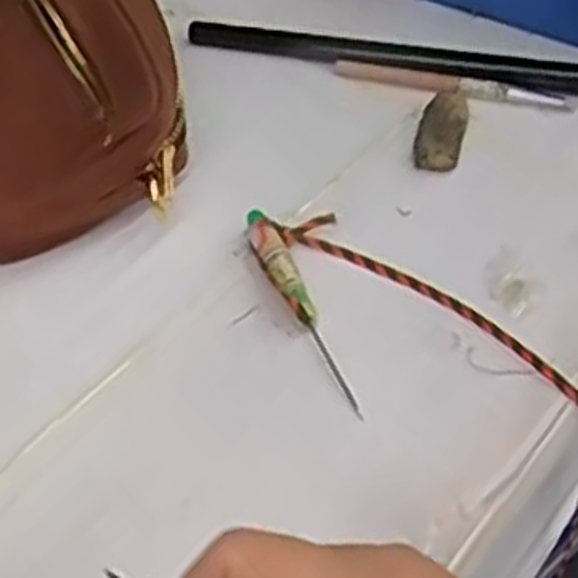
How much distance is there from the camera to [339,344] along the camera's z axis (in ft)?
1.417

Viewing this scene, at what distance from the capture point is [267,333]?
0.443 metres

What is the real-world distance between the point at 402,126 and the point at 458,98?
3.3 centimetres

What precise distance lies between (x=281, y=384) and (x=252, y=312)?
0.041 m

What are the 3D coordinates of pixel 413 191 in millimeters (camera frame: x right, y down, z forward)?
(59, -46, 497)

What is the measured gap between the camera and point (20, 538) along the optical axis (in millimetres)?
402

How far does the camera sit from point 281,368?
429 millimetres

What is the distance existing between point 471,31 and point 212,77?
16.8 cm

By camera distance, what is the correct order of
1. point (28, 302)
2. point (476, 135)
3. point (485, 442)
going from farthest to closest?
point (476, 135) > point (28, 302) > point (485, 442)

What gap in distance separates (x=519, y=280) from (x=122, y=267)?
0.567 ft

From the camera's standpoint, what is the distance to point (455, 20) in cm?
61.5

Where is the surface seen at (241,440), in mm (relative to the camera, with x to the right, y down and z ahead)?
(-18, 58, 412)

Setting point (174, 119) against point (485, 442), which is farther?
point (174, 119)

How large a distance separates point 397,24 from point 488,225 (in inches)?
9.06

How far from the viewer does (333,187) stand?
0.498 meters

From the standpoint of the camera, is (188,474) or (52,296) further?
(52,296)

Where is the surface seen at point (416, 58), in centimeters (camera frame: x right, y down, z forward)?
(6.8, -12.3, 55.1)

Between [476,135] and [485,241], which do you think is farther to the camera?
[476,135]

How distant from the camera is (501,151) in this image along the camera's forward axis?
507 mm

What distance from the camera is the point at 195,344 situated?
446mm

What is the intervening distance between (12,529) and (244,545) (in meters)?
0.186

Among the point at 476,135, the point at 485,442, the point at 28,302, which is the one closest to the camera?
the point at 485,442

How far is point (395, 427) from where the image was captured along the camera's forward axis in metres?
0.402
